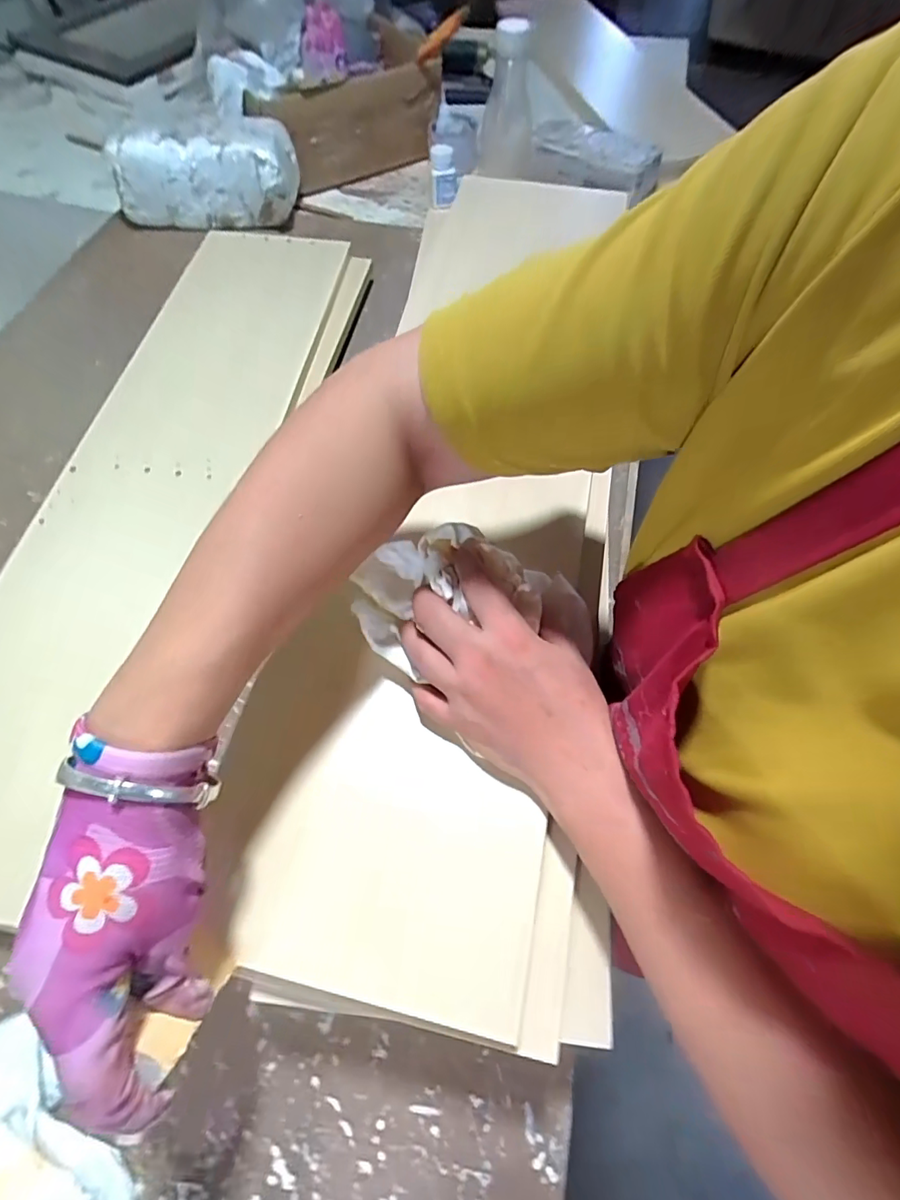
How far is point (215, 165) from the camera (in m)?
0.73
